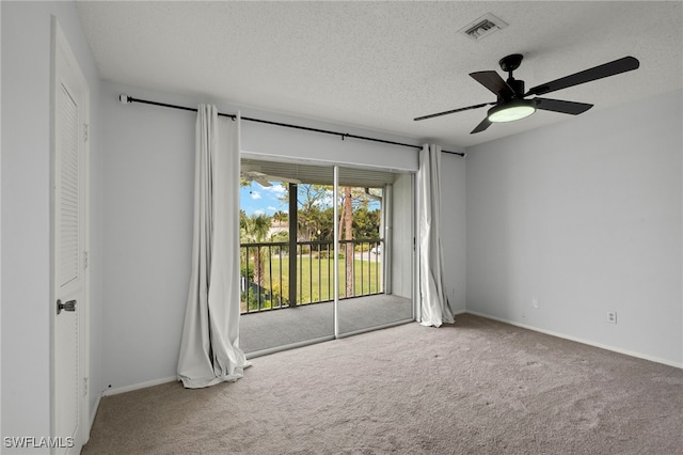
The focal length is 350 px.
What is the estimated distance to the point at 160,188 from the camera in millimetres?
3018

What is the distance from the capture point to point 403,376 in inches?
121

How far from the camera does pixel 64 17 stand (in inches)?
66.8

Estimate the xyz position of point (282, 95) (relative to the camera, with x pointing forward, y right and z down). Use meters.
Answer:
(3.17, -0.54, -1.21)

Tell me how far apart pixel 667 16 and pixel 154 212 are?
3805 millimetres

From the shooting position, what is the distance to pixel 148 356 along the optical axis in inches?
116

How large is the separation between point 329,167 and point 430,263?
1898 mm

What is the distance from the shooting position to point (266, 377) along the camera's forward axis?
308cm

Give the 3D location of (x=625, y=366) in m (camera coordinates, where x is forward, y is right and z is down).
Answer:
(3.23, 2.65, 1.30)

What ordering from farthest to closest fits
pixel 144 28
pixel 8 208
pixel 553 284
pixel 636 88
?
pixel 553 284, pixel 636 88, pixel 144 28, pixel 8 208

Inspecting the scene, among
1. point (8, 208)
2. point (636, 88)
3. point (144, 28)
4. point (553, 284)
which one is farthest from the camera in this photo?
point (553, 284)

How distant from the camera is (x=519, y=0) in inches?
73.2

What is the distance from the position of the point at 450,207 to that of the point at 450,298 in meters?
1.33

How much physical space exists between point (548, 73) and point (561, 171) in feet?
5.69

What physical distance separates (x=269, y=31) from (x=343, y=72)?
2.37 ft

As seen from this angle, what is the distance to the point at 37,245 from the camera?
1360 millimetres

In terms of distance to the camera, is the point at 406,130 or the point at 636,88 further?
the point at 406,130

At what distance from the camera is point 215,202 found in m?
3.12

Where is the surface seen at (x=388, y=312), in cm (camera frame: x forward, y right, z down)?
(469, 64, 115)

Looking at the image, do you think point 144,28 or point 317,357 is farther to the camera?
point 317,357

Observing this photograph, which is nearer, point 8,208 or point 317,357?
point 8,208

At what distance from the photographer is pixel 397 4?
1.89m

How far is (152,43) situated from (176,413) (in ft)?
8.41
